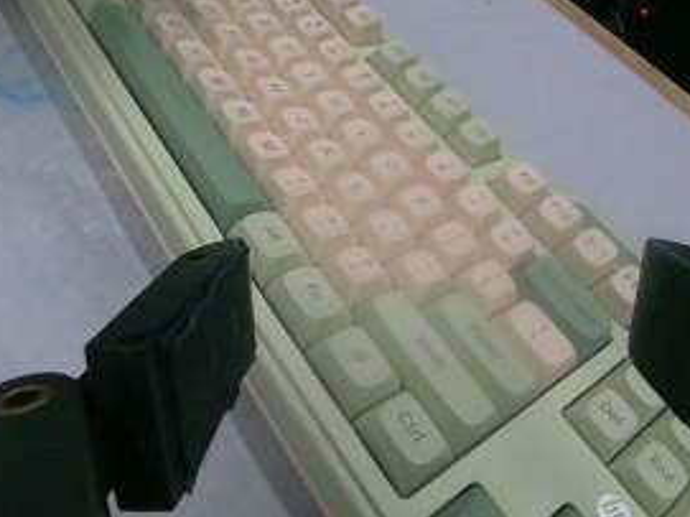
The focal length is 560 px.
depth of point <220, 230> ~0.178 metres
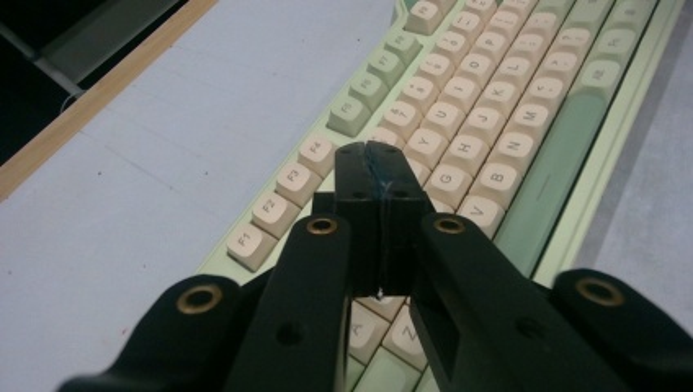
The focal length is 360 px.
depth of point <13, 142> ~1.317 metres
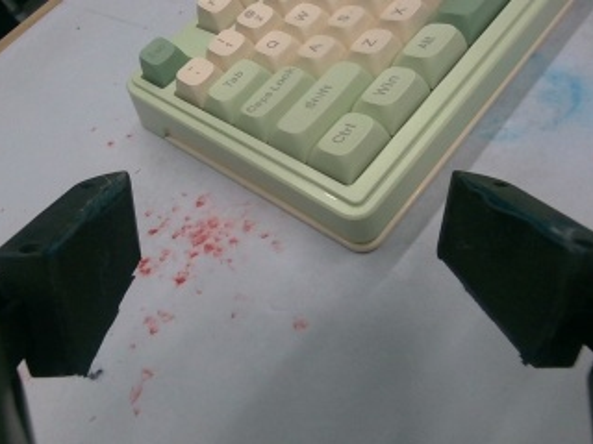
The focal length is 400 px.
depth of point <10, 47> ~0.337 metres
